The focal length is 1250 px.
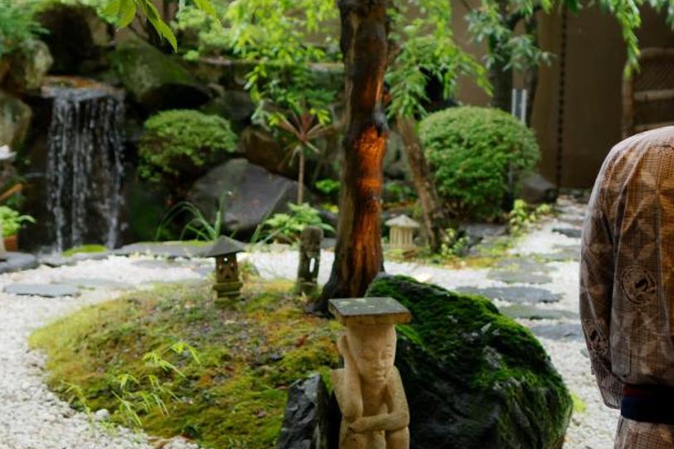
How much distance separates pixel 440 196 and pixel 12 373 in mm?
6482

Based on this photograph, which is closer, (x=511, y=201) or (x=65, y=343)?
(x=65, y=343)

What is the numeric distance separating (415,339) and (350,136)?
226 centimetres

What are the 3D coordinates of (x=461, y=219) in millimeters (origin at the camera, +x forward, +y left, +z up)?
(13773, -1387, 58)

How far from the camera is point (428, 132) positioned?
14.0m

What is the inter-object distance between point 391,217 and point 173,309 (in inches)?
198

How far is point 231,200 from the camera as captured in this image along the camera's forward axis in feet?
48.0

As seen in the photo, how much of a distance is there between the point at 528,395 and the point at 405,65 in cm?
649

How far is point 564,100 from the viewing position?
17.4m

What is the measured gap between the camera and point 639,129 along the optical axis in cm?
1675

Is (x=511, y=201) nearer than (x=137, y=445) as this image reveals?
No

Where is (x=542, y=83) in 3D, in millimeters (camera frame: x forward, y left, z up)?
(17465, -2914, 2000)

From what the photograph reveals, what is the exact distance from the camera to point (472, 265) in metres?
12.0

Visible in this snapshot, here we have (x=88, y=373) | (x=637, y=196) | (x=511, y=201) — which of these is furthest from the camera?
(x=511, y=201)

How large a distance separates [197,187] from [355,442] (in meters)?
9.38

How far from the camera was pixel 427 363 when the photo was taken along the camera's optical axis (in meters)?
6.16

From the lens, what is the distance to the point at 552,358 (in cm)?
879

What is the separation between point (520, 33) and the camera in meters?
16.3

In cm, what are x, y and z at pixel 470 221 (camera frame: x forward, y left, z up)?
(1379, -148, 4)

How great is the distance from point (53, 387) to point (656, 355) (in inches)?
230

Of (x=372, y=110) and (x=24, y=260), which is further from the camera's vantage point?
(x=24, y=260)

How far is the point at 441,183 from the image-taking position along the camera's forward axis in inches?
539

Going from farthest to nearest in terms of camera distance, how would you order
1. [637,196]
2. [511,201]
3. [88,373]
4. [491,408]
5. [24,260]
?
[511,201]
[24,260]
[88,373]
[491,408]
[637,196]
